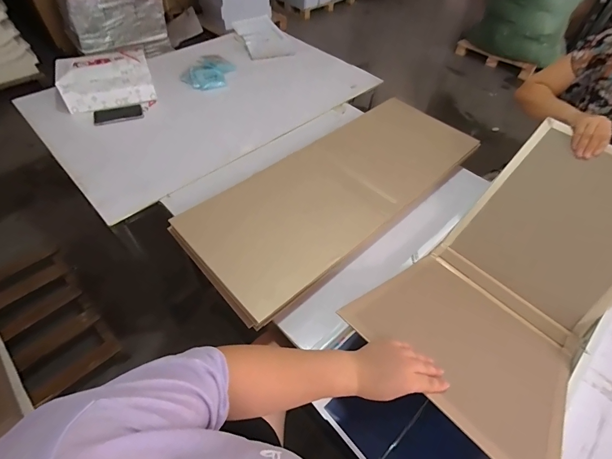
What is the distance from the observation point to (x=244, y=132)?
4.412 feet

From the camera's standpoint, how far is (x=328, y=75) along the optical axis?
56.75 inches

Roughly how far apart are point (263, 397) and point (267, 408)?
0.046ft

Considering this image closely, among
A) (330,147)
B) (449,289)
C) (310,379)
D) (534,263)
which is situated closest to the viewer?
(310,379)

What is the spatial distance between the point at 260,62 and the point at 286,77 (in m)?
0.158

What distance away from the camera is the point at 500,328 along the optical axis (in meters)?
0.703

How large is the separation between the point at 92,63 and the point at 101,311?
3.192 ft

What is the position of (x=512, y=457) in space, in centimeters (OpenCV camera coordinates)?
(27.4, 30.3, 43.9)

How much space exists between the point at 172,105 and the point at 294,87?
50.8cm

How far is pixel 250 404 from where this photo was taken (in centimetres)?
44.0

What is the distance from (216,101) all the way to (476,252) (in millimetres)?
1111

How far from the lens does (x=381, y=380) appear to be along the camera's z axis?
18.11 inches

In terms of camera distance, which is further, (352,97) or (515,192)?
(352,97)

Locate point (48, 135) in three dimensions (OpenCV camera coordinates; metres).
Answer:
(-0.833, -0.305, 1.067)

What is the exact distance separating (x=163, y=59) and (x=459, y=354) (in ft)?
4.963

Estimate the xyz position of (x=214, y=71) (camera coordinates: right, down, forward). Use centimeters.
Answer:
(-38.3, -66.4, 138.6)

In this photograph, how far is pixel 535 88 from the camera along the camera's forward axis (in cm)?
99.2

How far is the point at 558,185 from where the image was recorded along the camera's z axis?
0.850 metres

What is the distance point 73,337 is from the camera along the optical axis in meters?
1.360

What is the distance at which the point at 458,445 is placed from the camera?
61.6cm

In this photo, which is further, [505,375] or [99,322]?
[99,322]

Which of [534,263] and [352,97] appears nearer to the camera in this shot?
[534,263]

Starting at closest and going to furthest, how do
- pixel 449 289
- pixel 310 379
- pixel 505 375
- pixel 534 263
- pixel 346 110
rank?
pixel 310 379
pixel 505 375
pixel 449 289
pixel 534 263
pixel 346 110
